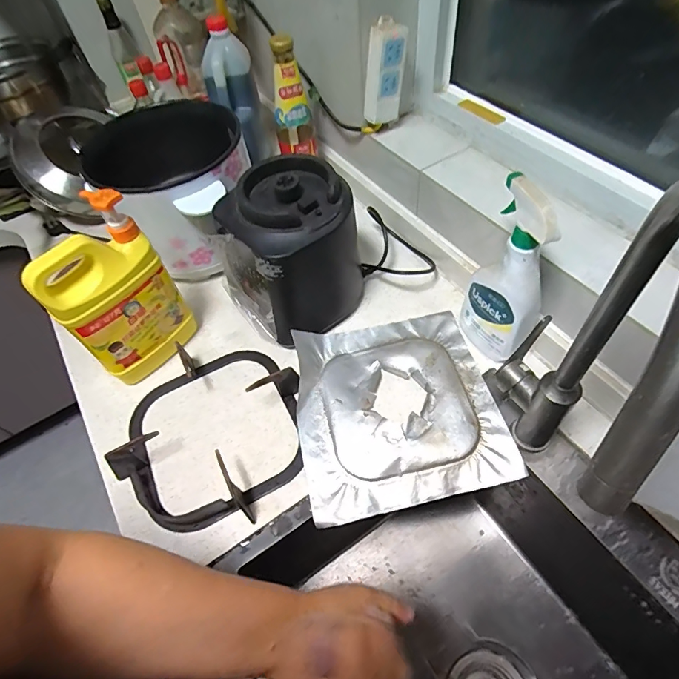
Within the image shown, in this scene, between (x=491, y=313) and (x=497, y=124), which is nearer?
(x=491, y=313)

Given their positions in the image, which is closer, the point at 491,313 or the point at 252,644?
the point at 252,644

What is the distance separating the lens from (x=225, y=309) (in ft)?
2.347

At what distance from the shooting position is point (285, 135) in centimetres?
84.1

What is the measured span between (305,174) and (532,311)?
35.4 cm

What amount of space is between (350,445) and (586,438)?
0.296 m

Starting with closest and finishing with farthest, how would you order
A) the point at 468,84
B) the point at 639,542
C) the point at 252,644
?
1. the point at 252,644
2. the point at 639,542
3. the point at 468,84

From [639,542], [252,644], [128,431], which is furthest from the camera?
[128,431]

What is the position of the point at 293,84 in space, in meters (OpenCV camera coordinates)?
(-0.078, -0.435, 0.733)

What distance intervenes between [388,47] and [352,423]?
0.540m

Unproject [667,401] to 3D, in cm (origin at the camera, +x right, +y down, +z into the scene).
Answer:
(14.0, 2.6, 18.3)

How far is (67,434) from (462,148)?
5.171 ft

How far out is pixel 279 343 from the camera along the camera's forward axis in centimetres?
65.6

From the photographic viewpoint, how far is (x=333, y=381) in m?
0.609

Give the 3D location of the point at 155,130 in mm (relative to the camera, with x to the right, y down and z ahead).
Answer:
(-334, -380, 781)

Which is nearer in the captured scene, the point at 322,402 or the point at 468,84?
the point at 322,402

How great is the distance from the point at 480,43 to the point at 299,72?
0.317 meters

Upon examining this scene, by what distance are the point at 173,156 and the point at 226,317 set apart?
1.236 feet

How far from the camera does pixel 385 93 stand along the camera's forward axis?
2.221 feet

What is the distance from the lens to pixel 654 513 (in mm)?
489

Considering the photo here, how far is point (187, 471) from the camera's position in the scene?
1.838 feet

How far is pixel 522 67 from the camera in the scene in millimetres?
827

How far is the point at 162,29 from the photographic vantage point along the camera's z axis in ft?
3.210
